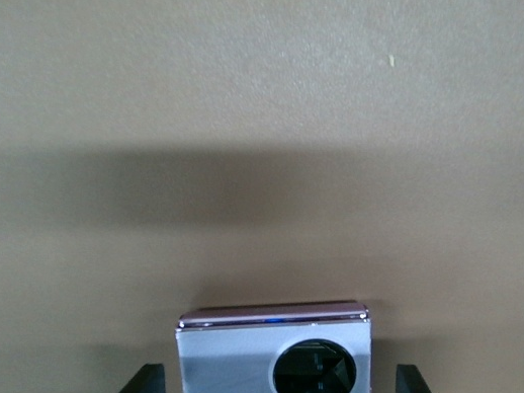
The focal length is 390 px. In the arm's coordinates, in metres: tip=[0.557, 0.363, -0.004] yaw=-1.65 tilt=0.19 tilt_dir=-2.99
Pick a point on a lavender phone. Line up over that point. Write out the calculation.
Lavender phone: pixel (272, 384)
Going straight down, the gripper lands at: (280, 373)
Gap right in the image: about -0.002 m
Gap up in the image: about 0.005 m, ignoring height (the point only appears below the landing spot because of the viewpoint)
Image right, in the arm's axes = (cos(yaw), sin(yaw)) = (cos(-1.65), sin(-1.65)) = (-0.079, -0.997)
Image up, in the arm's axes = (-sin(yaw), cos(yaw)) = (0.997, -0.079)
Move = gap right * image right + gap up * image up = -0.002 * (-0.079, -0.997) + 0.005 * (0.997, -0.079) = (0.005, 0.002) m
Target = tip + move = (0.557, 0.363) + (0.005, 0.002) = (0.562, 0.365) m
Length of the move = sqrt(0.005^2 + 0.002^2) = 0.005 m
Lined up before the move (within 0.02 m)? 0.005 < 0.02, so yes
